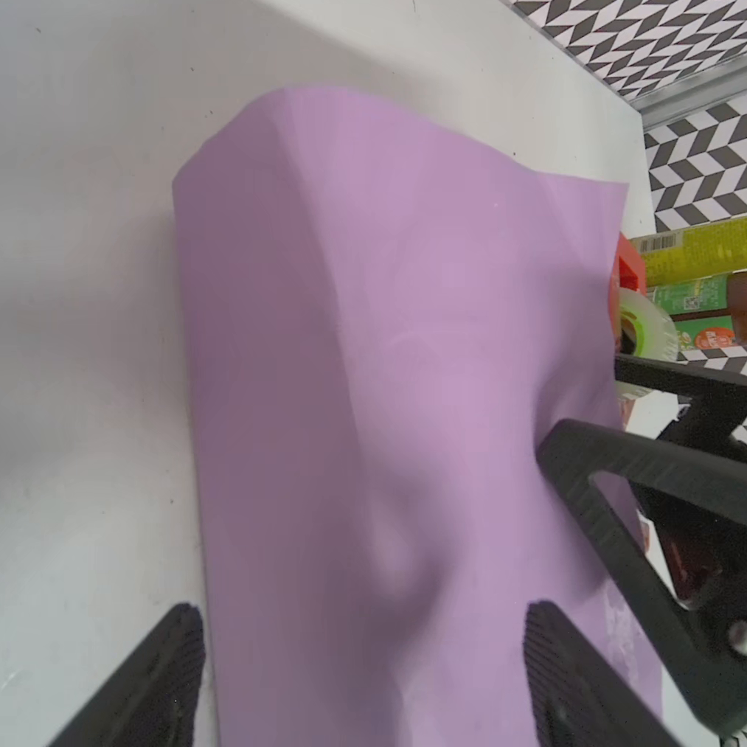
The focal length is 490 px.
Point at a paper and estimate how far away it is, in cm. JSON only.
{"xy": [359, 321], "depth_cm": 10.6}
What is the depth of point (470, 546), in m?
0.120
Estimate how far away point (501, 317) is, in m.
0.135
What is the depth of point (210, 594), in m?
0.150
